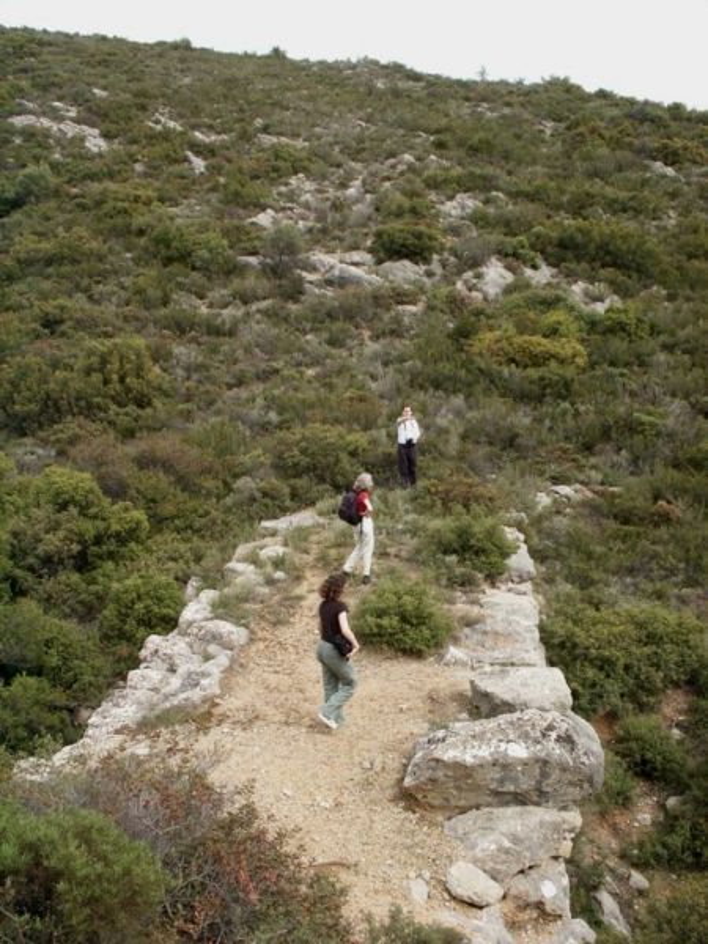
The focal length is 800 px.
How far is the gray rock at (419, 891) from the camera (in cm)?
536.1
